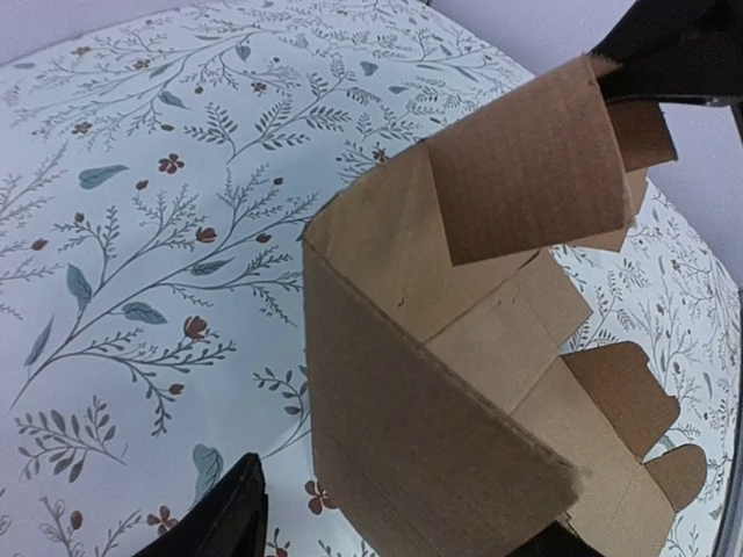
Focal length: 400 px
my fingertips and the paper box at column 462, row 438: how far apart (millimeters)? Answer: 47 millimetres
